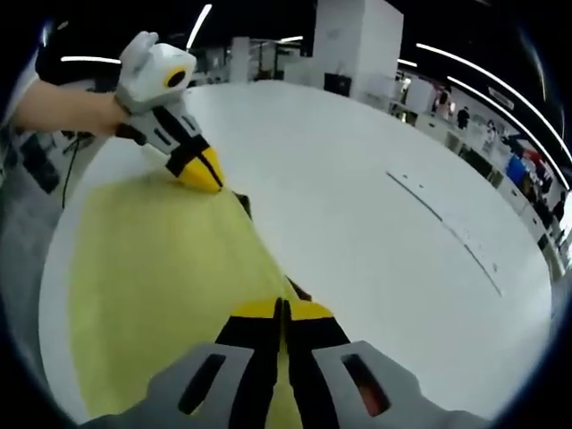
**From the camera, how far is the point at column 304, row 123?**
42.6 centimetres

**Say the depth of the point at column 411, row 163.**
33.2 centimetres

**So is the point at column 315, row 248 further from the camera than 7 centimetres, would you say?**
Yes

